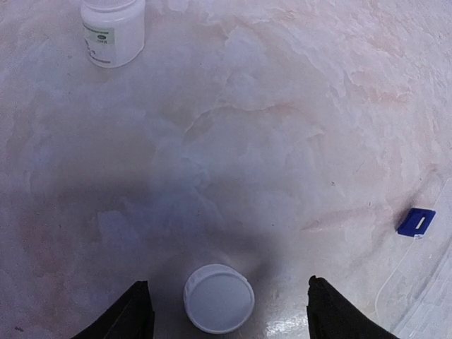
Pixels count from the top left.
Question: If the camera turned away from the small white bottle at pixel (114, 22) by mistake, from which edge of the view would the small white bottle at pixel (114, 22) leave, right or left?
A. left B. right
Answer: A

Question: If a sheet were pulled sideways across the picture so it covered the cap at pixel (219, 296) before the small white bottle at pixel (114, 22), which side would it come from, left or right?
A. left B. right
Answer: B

